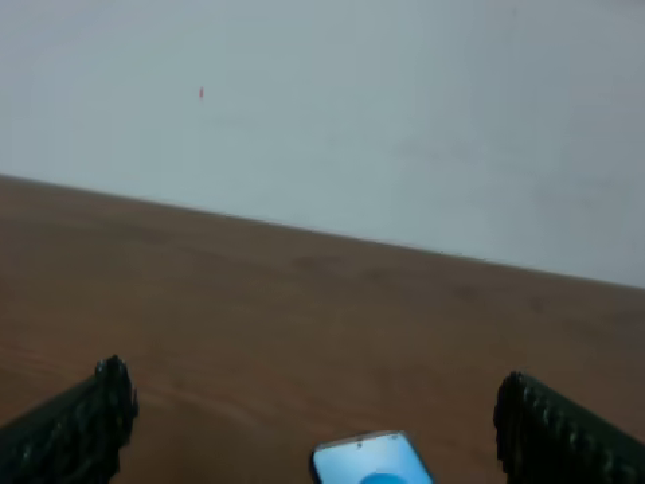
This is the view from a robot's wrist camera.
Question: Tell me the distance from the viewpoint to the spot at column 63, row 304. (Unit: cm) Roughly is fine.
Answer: 40 cm

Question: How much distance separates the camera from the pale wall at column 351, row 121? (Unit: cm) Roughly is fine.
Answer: 57 cm

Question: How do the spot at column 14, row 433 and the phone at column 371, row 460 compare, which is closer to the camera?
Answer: the spot at column 14, row 433

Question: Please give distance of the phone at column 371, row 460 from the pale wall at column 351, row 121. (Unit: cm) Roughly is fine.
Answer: 41 cm

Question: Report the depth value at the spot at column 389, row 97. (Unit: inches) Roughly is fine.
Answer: 22 in

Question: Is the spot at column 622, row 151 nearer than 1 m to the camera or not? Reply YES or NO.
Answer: YES

